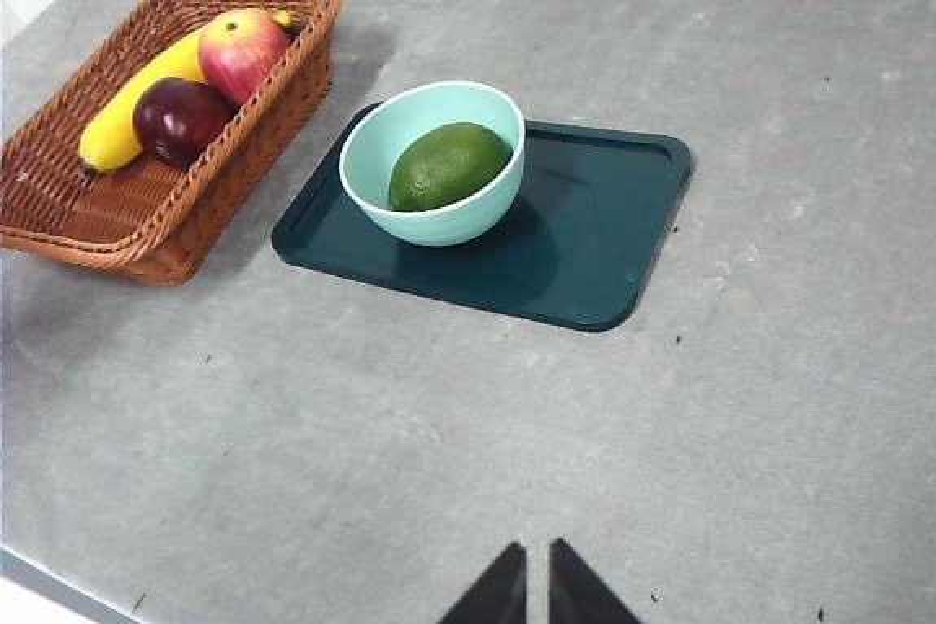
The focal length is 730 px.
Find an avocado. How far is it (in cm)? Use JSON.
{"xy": [448, 165], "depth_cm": 46.2}
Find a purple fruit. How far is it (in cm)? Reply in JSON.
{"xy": [176, 114], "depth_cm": 52.5}
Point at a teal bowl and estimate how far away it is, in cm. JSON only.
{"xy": [428, 214], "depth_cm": 43.0}
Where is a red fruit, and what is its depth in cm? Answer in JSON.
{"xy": [240, 49], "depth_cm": 53.9}
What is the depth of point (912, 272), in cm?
41.8
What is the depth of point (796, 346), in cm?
40.7
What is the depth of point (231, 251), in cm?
53.0
